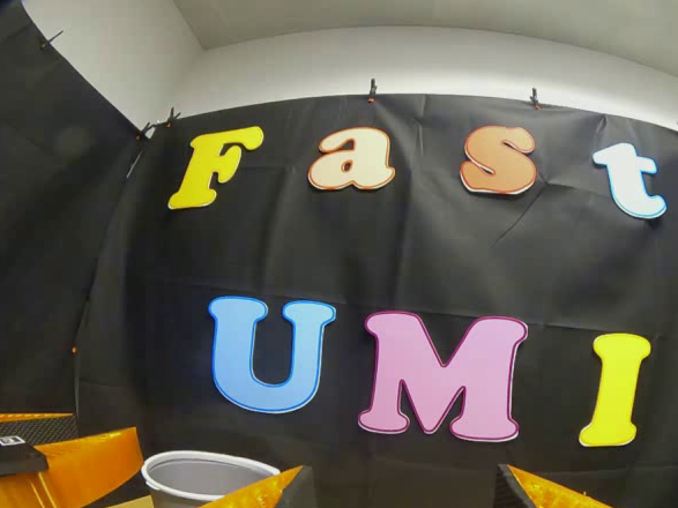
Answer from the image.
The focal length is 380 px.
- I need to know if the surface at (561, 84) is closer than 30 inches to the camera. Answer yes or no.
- yes
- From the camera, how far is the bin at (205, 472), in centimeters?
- 23.3 centimeters
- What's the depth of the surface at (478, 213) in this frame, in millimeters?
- 348 millimeters
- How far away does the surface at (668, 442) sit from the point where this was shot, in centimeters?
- 21.3 centimeters
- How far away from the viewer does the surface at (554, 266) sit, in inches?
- 12.2 inches
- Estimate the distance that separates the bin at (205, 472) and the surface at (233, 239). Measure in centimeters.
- 25.5 centimeters
